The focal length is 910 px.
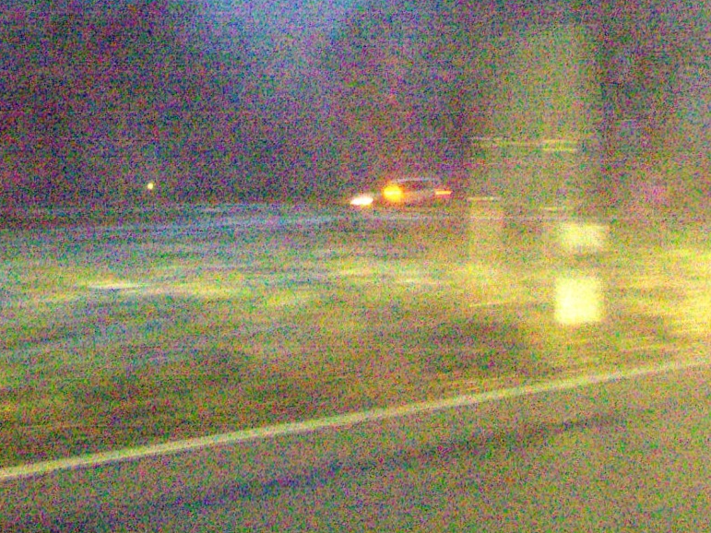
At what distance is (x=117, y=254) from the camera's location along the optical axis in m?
12.4

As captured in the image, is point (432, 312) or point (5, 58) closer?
point (432, 312)

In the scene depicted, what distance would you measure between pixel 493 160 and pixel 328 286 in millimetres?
2165

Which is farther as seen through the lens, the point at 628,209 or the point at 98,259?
the point at 628,209

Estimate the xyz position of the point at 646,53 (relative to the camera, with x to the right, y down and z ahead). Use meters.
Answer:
(6.39, -4.56, 20.32)

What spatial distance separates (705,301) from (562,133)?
78.4 inches

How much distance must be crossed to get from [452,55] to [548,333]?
10.1 meters

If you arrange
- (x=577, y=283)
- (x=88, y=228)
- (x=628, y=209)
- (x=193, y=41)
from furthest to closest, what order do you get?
1. (x=193, y=41)
2. (x=628, y=209)
3. (x=88, y=228)
4. (x=577, y=283)

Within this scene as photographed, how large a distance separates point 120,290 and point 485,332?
136 inches

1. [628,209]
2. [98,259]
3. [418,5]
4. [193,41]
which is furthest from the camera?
[193,41]

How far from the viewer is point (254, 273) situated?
35.0 feet

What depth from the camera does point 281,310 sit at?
7921mm

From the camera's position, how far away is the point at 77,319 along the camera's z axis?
7.24 m

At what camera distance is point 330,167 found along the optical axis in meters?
27.5

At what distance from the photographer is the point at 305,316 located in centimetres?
781

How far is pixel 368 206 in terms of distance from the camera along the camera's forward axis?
23.6m

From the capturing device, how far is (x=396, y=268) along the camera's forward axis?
11.4 m

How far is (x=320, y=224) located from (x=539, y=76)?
929 centimetres

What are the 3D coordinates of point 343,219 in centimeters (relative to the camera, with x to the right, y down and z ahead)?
(-29, -94, 1908)

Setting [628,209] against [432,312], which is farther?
[628,209]

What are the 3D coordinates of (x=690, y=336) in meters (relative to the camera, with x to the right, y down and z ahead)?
(2.74, 0.53, 7.88)

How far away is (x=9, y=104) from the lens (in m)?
18.7

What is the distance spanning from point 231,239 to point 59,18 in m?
6.82
